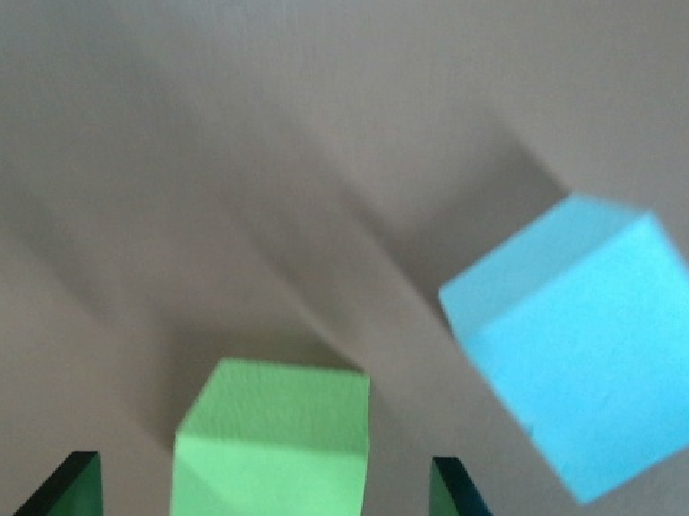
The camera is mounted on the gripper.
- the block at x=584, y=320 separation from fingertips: 100 mm.
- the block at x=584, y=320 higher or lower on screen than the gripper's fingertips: Higher.
